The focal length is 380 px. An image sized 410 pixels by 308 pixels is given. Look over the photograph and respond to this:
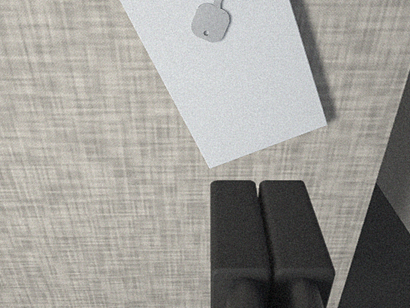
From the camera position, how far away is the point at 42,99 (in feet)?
1.09

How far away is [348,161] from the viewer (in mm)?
374

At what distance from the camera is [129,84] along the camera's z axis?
326mm

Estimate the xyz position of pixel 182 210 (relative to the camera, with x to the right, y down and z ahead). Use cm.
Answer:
(-2.4, 6.1, 40.6)

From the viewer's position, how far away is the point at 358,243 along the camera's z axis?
1.33 m

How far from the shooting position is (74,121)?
34.5 cm

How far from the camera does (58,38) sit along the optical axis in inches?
11.97

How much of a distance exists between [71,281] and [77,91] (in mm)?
254

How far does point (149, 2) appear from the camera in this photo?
0.27 meters

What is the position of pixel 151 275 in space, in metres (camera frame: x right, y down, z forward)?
(-0.065, 0.148, 0.462)

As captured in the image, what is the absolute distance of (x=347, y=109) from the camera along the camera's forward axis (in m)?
0.34

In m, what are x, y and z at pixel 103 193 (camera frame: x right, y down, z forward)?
(-0.106, 0.040, 0.391)

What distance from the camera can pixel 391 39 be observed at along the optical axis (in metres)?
0.31
